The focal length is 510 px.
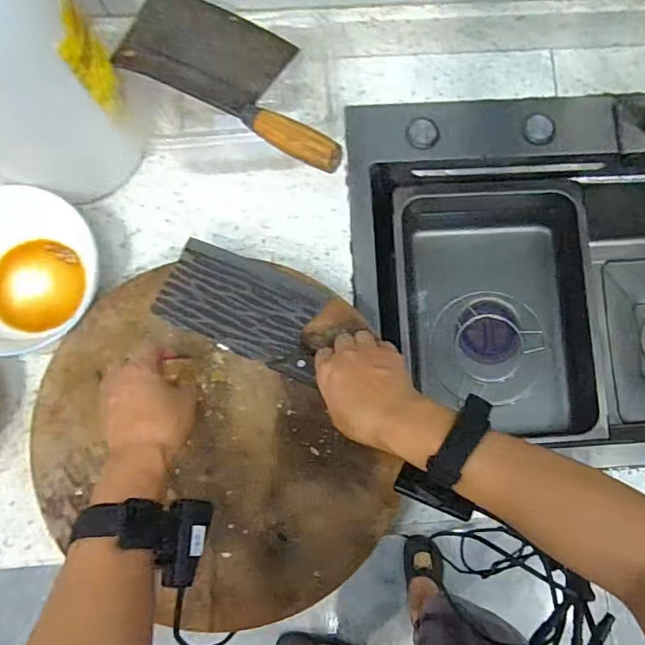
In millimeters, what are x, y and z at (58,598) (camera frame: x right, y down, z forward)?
(-169, 183, 343)

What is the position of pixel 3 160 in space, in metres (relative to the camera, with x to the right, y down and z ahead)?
(-0.297, -0.144, 0.609)

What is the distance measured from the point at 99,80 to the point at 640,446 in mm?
688

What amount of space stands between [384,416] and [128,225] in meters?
0.422

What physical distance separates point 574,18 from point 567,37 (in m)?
0.020

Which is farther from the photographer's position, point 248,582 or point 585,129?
point 585,129

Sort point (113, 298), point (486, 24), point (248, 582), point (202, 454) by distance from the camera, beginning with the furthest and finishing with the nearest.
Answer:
1. point (486, 24)
2. point (113, 298)
3. point (202, 454)
4. point (248, 582)

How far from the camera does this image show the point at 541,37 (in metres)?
0.655

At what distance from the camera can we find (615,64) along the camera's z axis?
2.075ft

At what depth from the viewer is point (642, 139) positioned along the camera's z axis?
23.80 inches

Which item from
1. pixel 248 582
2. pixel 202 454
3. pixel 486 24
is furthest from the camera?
pixel 486 24

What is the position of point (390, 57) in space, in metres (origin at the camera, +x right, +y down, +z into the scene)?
(0.093, -0.310, 0.688)

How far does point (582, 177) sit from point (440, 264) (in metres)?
0.210

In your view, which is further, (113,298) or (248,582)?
(113,298)

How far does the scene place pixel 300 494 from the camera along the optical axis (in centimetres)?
49.7

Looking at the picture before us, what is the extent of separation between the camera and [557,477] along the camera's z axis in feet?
1.029

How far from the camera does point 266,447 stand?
51.6 cm

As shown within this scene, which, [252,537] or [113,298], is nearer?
[252,537]

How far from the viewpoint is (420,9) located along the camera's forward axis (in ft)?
2.134

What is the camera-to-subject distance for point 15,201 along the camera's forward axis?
67.5 centimetres

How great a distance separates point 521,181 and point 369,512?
45.7 centimetres

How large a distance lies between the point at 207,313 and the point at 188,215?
0.153 m

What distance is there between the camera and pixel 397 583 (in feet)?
3.905
